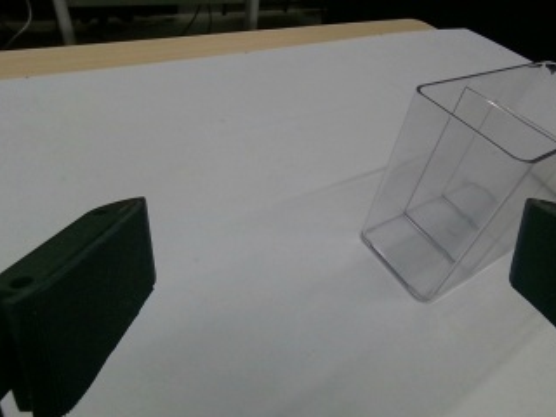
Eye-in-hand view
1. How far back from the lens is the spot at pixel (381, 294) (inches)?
~8.1 in
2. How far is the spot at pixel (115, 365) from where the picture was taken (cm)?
~16.6 cm
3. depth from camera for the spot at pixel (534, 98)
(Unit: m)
~0.217 m
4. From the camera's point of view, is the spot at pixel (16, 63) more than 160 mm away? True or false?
true
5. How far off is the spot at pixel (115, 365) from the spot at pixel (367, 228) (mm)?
~148 mm
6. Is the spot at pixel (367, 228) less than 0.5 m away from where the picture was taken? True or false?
true
